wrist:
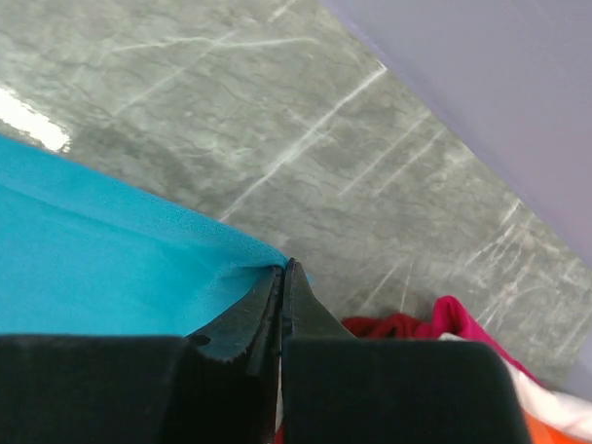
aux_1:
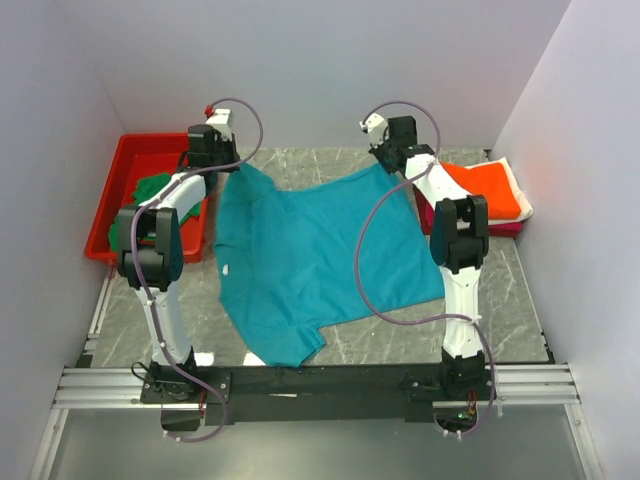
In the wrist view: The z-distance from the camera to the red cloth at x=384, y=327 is 24.0 centimetres.
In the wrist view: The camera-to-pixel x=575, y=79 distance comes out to 29.7 centimetres.
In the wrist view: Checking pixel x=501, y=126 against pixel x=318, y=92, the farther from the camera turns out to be pixel x=501, y=126.
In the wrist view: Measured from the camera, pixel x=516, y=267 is 31.9 centimetres away.
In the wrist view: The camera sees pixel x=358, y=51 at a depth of 24.2 centimetres.
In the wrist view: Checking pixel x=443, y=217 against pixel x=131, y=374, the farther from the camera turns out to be pixel x=443, y=217.
